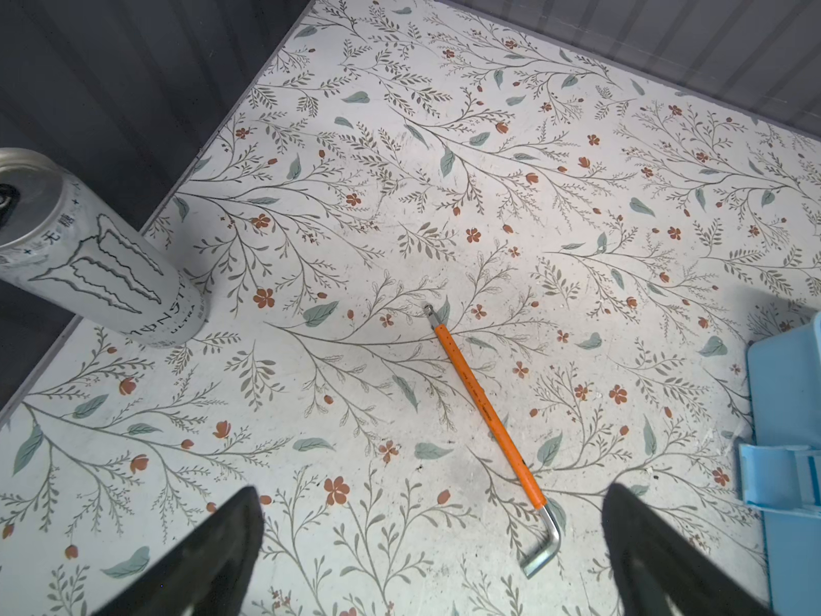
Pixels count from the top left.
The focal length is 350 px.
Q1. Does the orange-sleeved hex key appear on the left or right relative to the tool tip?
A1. right

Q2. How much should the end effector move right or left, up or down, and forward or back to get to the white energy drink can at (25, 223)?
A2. 18.2 cm left, then 5.0 cm up, then 9.7 cm forward

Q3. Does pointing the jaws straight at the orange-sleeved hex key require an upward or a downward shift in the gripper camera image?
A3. down

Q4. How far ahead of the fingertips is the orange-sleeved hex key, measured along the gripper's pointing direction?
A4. 9.4 cm

